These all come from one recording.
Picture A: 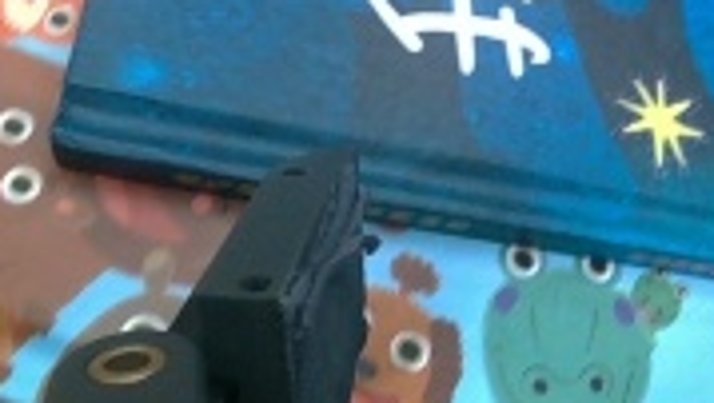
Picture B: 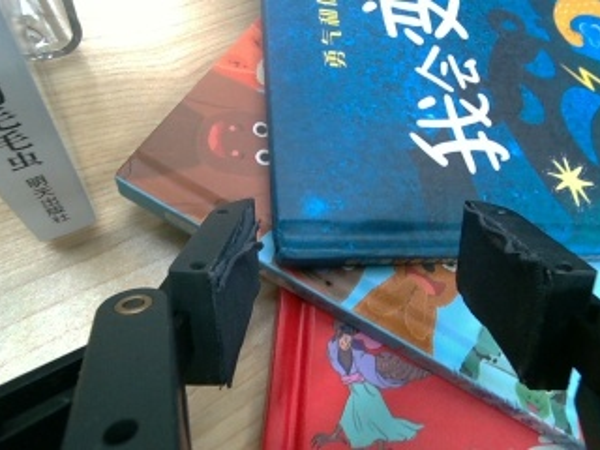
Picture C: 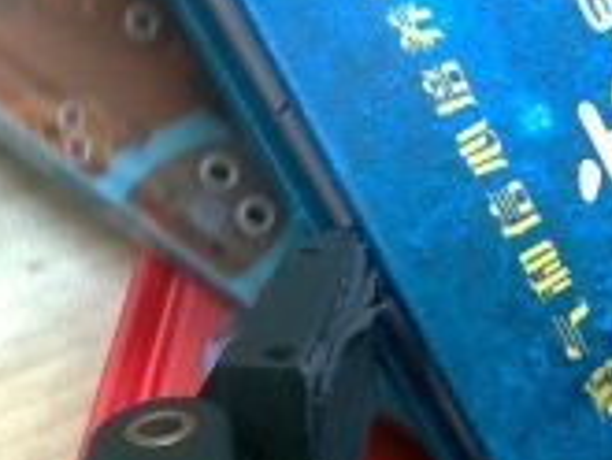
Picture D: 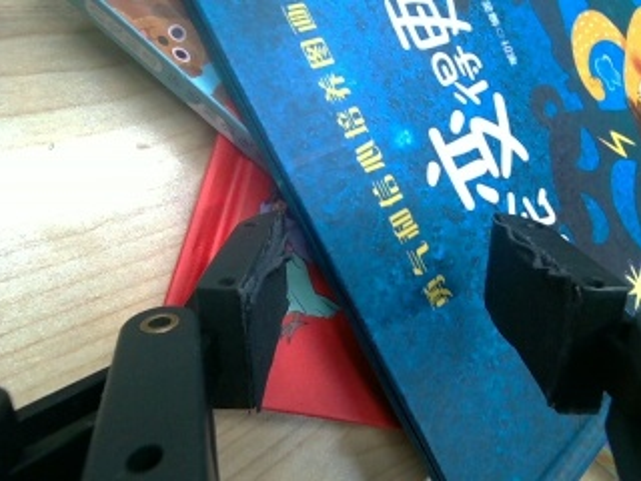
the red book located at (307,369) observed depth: 10.8 cm
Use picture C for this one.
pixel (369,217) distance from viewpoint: 10.5 cm
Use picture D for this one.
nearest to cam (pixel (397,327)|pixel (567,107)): pixel (397,327)
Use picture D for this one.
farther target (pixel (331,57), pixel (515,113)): pixel (515,113)
